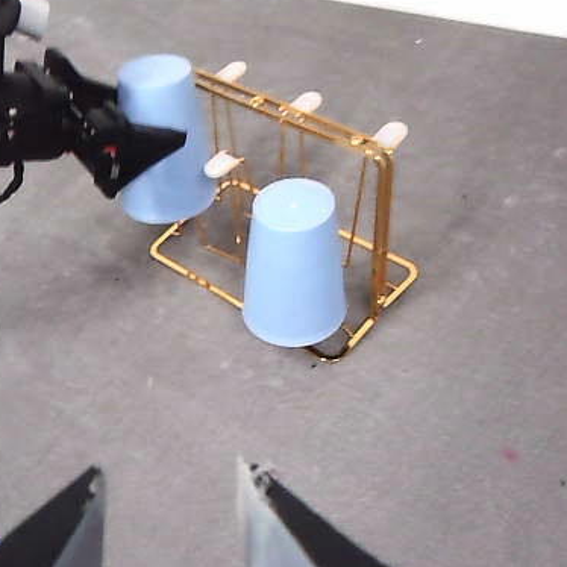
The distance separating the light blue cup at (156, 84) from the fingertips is 40.9 centimeters.
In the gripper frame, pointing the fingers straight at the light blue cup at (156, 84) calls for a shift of 1.8 centimeters left and 7.3 centimeters up.
